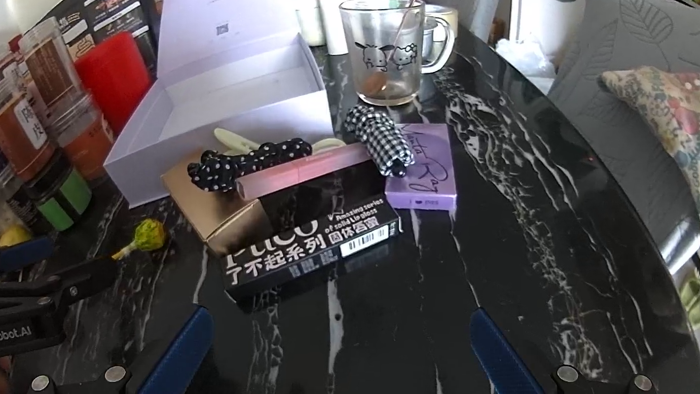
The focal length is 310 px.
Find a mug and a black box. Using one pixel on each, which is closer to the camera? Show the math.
Mug: at (372, 20), depth ≈ 24.0 cm
Black box: at (293, 253), depth ≈ 18.5 cm
Depths: 18.5 < 24.0
Answer: black box
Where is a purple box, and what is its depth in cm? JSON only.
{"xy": [428, 185], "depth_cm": 21.2}
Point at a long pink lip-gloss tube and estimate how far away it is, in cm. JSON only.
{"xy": [256, 185], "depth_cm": 19.2}
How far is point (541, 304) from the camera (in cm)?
15.6
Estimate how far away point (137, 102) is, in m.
0.345
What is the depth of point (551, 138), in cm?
25.5
